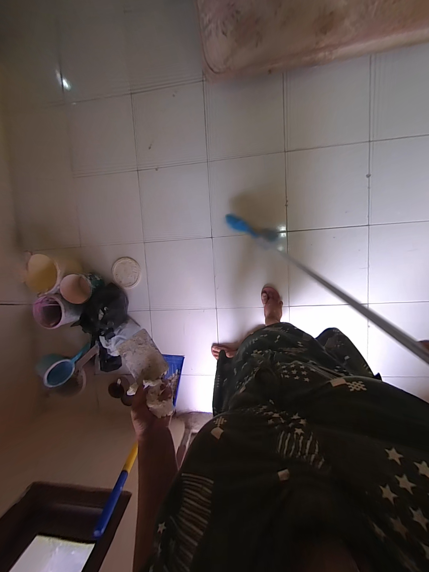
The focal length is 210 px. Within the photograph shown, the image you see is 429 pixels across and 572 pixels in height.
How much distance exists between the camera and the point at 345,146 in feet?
3.211

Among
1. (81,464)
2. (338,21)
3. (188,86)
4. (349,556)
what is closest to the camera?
(349,556)

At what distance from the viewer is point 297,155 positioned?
1.019m

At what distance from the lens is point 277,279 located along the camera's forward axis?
3.539 ft

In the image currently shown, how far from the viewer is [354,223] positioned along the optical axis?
100.2 centimetres

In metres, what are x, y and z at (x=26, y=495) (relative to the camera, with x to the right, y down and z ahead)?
(-0.723, 0.809, 0.793)

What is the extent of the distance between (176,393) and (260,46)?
1.637 meters

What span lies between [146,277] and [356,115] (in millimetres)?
1304

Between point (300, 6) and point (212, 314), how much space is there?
1.290 m

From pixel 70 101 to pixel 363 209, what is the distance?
1.679 metres

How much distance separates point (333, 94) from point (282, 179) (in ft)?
1.308

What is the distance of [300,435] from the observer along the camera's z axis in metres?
0.205

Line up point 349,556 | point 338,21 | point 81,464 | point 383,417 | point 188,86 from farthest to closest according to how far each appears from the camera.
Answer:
point 81,464, point 188,86, point 338,21, point 383,417, point 349,556

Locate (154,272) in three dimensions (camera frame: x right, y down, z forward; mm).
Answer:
(-341, -75, 1180)

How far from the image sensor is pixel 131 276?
1177 mm

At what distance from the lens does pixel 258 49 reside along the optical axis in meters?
0.841

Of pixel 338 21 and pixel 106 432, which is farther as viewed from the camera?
pixel 106 432

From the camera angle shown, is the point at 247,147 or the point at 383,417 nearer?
the point at 383,417

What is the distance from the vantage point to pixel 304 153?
102.1 centimetres

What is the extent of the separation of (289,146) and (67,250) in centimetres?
130.1

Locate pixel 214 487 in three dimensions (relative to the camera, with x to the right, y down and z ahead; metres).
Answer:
(0.000, 0.188, 0.192)

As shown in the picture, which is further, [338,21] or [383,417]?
[338,21]

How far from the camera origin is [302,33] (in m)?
0.806
